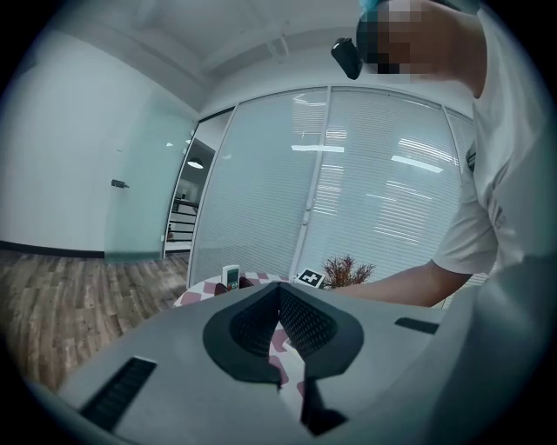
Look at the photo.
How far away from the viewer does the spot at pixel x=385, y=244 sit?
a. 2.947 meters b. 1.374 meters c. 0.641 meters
c
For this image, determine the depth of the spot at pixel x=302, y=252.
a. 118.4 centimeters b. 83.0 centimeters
b
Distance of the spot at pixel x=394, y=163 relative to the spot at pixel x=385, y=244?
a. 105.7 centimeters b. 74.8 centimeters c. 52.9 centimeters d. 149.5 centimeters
c
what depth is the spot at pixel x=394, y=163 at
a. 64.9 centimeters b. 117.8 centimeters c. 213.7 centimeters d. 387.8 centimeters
a
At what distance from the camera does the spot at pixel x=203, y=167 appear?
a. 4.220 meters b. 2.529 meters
b
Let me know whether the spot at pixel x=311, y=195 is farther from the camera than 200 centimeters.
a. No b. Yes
a
